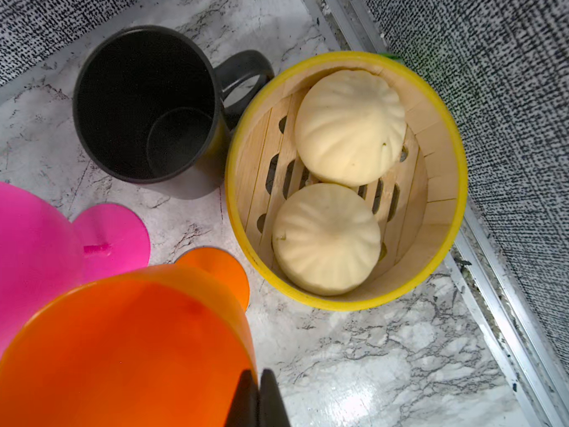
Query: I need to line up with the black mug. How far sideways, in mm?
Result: left by 87mm
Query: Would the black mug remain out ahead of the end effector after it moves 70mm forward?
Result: yes
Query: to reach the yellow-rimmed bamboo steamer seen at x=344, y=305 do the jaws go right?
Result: yes
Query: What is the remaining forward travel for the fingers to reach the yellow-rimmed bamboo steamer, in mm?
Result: roughly 84mm
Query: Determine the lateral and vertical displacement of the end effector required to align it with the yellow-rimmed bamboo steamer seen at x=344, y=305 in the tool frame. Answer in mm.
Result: right by 56mm, then down by 37mm
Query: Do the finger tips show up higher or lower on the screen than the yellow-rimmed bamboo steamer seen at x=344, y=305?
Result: lower
